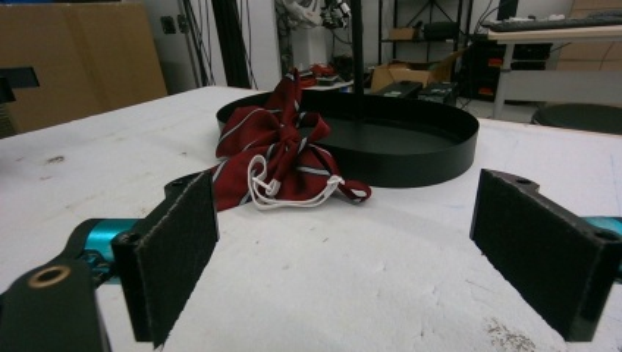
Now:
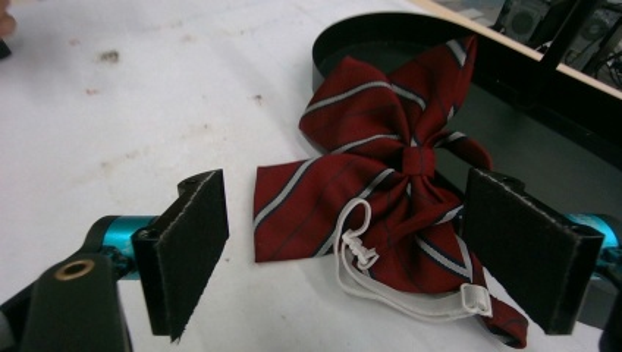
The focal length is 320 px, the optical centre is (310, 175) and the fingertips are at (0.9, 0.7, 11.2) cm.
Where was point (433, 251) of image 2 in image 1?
[307, 168]
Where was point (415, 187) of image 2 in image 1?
[288, 143]
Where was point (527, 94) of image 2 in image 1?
[358, 113]
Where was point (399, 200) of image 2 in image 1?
[282, 155]
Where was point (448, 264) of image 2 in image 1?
[317, 172]
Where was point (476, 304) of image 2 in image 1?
[333, 179]
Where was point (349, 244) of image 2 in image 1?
[256, 181]
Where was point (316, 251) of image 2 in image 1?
[240, 200]
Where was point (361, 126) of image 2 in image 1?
[252, 134]
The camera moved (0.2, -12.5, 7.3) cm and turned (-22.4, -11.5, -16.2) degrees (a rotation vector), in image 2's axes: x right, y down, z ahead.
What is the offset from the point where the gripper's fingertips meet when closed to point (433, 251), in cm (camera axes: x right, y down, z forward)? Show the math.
Same point in image 1: (307, 168)
Lens distortion: small
Without the rotation = (307, 168) rotated by (22.4, 11.5, 16.2) degrees = (396, 44)
Shift in y = 44 - 251 = -207 px
Pixels from centre = 44 - 175 = -131 px
Depth = (focal length * move down - pixels from centre * move ahead) / shift = (320 * (-12.5) - (-131) * 7.3) / (-207) = (-4000 - (-956.3)) / (-207) = -3043.7 / (-207) = 14.7 cm
Right of the camera = (x - centre x) * depth / focal length = (433 - 310) * 14.7 / 320 = 5.7 cm
Down from the camera = (y - centre y) * depth / focal length = (251 - 175) * 14.7 / 320 = 3.5 cm
Offset = (right, down, depth) - fingertips = (5.7, 3.5, 14.7) - (0.9, 0.7, 11.2) = (4.8, 2.8, 3.5) cm
Would the fingertips close on that exact spot? no
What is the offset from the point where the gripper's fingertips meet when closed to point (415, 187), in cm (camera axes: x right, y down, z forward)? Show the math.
Same point in image 1: (288, 143)
Lens distortion: small
Without the rotation = (288, 143) rotated by (22.4, 11.5, 16.2) degrees = (385, 8)
Shift in y = 8 - 187 = -179 px
Pixels from centre = 8 - 175 = -167 px
Depth = (focal length * move down - pixels from centre * move ahead) / shift = (320 * (-12.5) - (-167) * 7.3) / (-179) = (-4000 - (-1219.1)) / (-179) = -2780.9 / (-179) = 15.5 cm
Right of the camera = (x - centre x) * depth / focal length = (415 - 310) * 15.5 / 320 = 5.1 cm
Down from the camera = (y - centre y) * depth / focal length = (187 - 175) * 15.5 / 320 = 0.6 cm
Offset = (right, down, depth) - fingertips = (5.1, 0.6, 15.5) - (0.9, 0.7, 11.2) = (4.2, -0.1, 4.3) cm
Would the fingertips close on that exact spot? no
